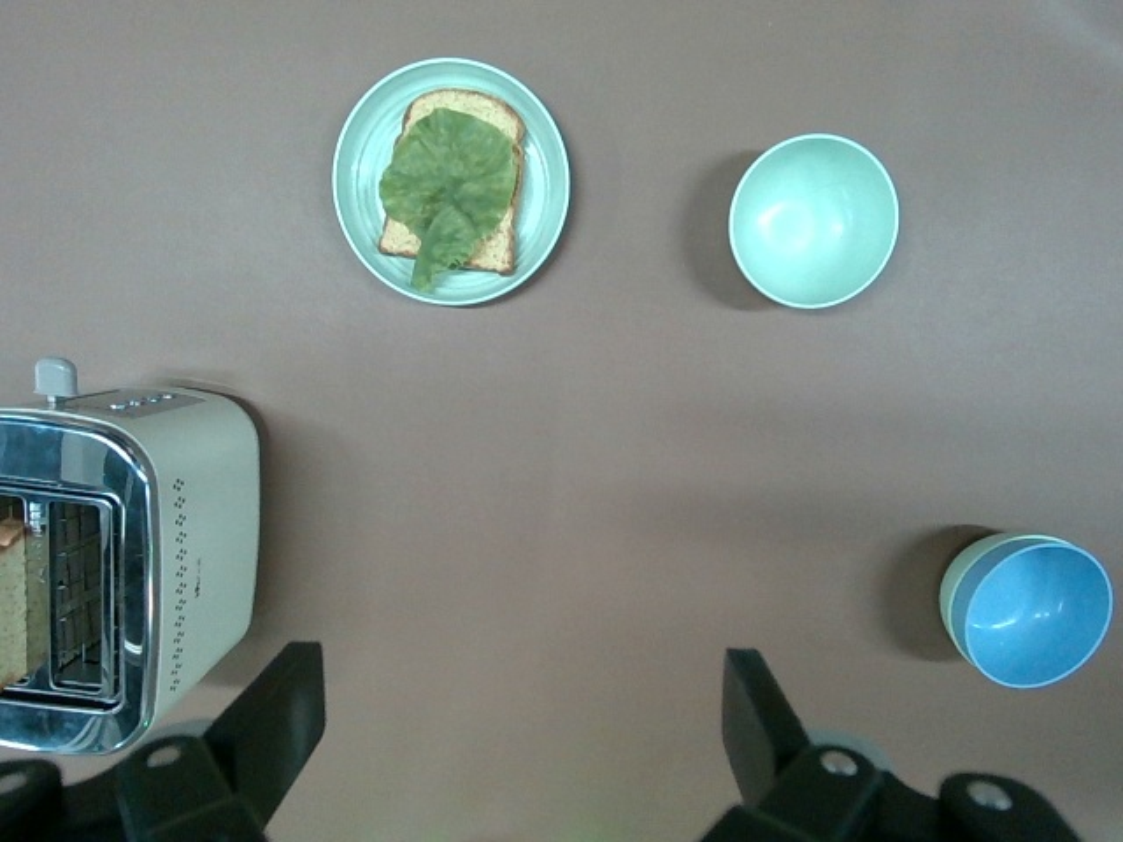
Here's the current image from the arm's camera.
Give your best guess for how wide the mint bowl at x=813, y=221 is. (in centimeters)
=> Maybe 13.4 cm.
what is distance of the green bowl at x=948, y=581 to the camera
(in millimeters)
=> I'd say 611 mm.
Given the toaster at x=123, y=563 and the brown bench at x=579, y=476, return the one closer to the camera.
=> I'd say the toaster.
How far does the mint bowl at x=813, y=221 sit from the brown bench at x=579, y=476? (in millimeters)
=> 302 mm
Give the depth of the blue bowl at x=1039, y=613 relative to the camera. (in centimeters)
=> The camera is 61.8 cm from the blue bowl at x=1039, y=613.
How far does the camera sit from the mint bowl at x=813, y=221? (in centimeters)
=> 58.1 cm or so.
